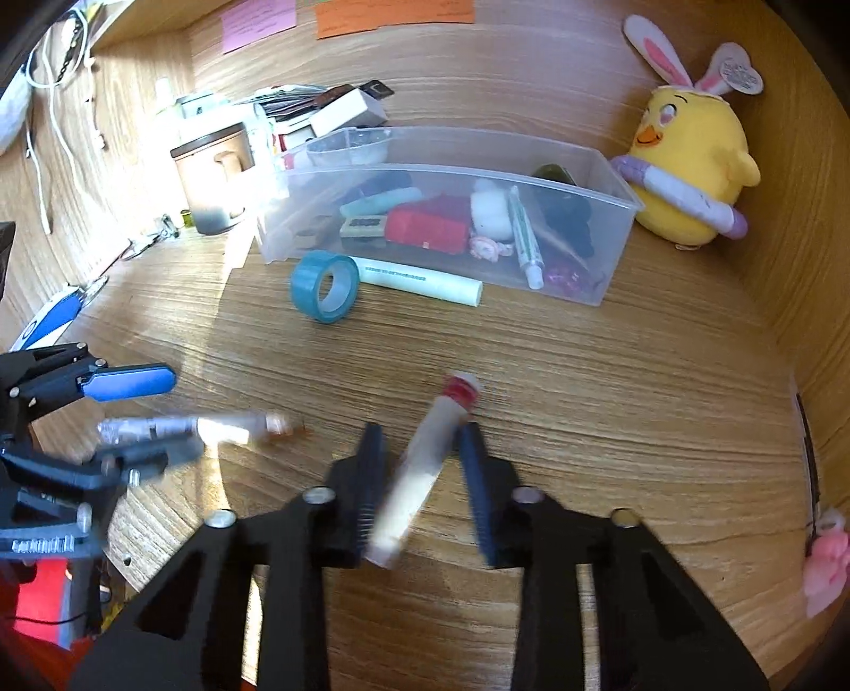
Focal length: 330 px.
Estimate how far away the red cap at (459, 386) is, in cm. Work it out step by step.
Real size ~ 1.6 cm
Edge pixels: (447, 378), (477, 398)
Size in pixels = sqrt((477 - 447)**2 + (398 - 378)**2) = 36 px
Distance from the camera = focal length * real size / size in pixels = 330 * 1.6 / 36 = 14.7 cm
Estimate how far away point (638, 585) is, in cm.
4.1
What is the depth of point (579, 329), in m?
0.175
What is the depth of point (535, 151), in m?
0.249
